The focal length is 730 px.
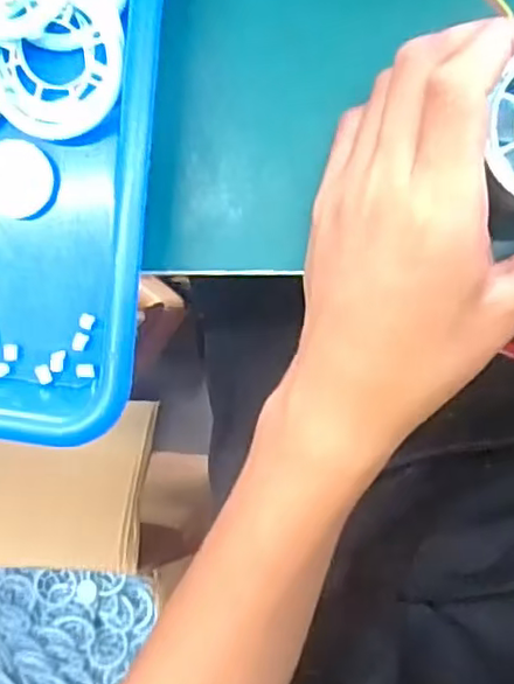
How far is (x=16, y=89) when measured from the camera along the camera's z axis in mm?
299

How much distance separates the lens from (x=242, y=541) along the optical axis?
30.0cm

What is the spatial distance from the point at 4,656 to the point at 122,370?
858 millimetres

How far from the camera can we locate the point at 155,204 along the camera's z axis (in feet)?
1.013

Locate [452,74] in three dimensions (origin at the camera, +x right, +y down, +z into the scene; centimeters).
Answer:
(6.2, -8.5, 23.3)

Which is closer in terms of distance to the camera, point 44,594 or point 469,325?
point 469,325

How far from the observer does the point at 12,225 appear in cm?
31.4

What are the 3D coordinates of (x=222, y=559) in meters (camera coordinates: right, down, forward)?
(-0.015, 0.093, 0.309)

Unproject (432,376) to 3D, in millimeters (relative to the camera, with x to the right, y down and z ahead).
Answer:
(62, 12, 258)

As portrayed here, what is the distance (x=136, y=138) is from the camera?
0.924ft

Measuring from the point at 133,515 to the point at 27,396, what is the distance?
1.277 feet

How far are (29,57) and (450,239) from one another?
190 mm

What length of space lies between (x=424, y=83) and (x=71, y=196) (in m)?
0.154

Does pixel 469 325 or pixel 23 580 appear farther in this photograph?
pixel 23 580

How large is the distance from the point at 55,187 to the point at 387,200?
0.481ft

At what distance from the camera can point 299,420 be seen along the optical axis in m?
0.277

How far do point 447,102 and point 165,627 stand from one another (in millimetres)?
250

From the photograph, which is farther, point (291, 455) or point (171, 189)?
point (171, 189)

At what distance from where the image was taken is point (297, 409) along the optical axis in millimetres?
280

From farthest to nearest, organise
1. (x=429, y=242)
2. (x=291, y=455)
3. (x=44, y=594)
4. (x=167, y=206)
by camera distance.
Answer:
(x=44, y=594)
(x=167, y=206)
(x=291, y=455)
(x=429, y=242)

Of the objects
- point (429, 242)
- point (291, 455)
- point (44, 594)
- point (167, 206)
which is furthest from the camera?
point (44, 594)

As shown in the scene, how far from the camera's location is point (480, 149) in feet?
0.768

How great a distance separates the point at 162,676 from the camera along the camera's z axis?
1.055ft
